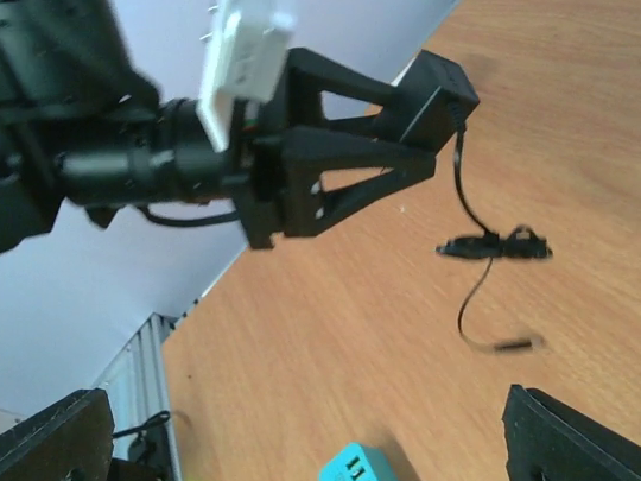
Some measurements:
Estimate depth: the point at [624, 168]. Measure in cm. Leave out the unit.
36.4

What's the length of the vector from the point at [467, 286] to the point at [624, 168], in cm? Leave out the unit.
14.9

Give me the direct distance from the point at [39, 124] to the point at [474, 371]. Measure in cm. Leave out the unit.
33.4

